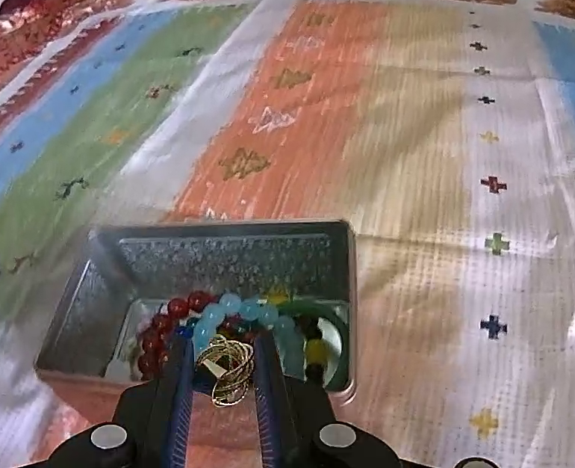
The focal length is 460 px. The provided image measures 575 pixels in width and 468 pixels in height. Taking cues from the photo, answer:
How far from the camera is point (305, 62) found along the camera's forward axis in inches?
18.21

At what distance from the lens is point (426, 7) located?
0.533 m

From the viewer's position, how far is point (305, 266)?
0.804ft

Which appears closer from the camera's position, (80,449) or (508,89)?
(80,449)

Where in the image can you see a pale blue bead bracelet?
(233, 309)

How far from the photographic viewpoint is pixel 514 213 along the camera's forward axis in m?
0.285

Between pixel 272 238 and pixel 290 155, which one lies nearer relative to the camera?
pixel 272 238

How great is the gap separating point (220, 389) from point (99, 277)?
151 millimetres

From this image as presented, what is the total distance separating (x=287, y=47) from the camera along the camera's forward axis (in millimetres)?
491

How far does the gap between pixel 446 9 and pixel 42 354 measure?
58.9cm

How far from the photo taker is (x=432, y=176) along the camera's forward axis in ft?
1.049

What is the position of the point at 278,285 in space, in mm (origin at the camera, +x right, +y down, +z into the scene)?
(-5, 29, 261)

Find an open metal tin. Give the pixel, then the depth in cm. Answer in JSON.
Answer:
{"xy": [84, 305], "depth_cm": 22.4}

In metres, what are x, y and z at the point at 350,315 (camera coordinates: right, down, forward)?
(0.026, 0.032, 0.181)

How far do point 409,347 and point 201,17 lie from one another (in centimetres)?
54.7

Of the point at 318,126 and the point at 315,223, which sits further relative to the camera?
the point at 318,126

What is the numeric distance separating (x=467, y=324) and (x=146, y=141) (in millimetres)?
313

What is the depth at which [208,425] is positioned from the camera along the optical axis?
19.5 cm

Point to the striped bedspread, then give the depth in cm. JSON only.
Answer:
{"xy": [457, 215], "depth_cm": 29.2}

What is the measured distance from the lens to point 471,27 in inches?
19.05
